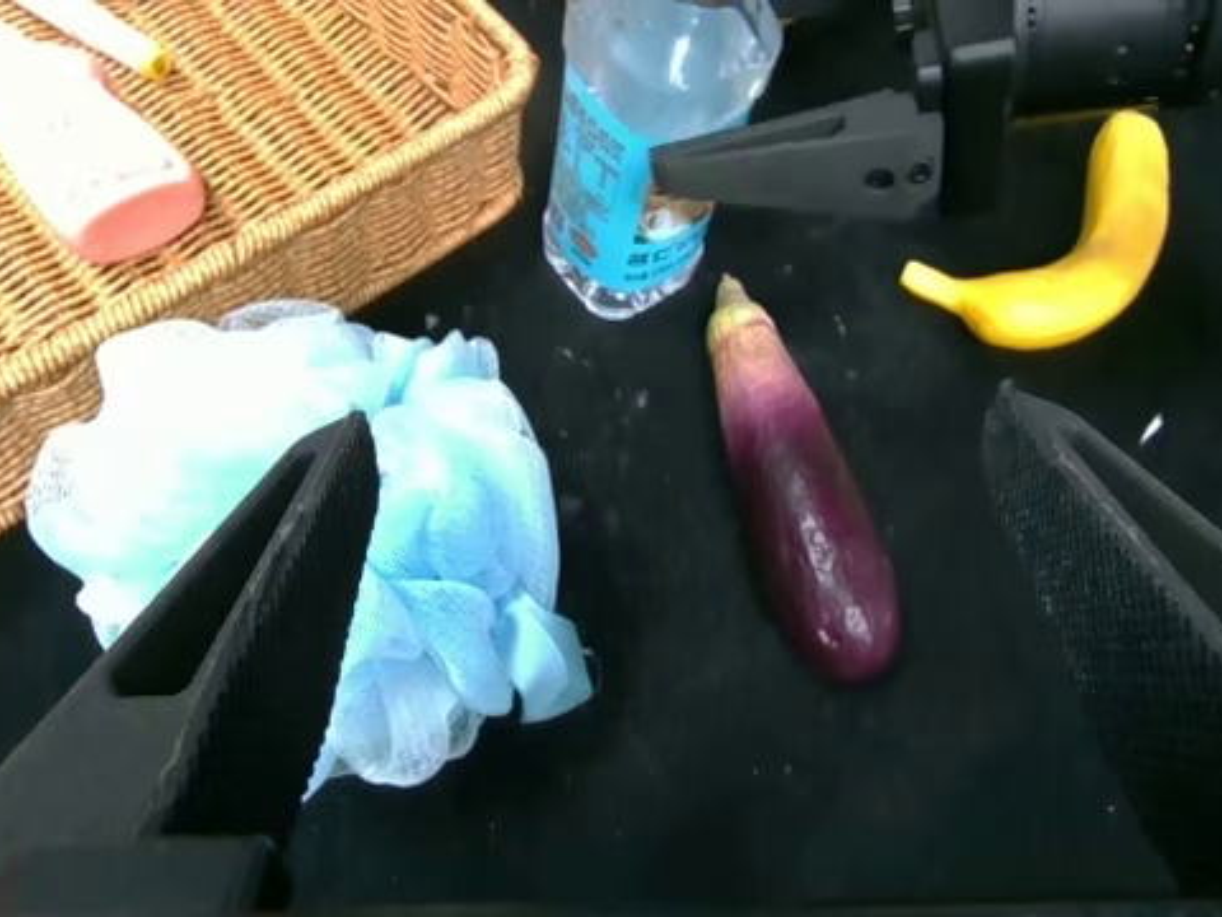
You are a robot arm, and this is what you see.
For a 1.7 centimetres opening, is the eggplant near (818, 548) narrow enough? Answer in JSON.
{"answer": false}
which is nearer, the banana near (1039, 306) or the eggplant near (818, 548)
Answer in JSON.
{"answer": "eggplant"}
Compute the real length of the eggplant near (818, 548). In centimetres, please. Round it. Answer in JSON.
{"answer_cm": 15}
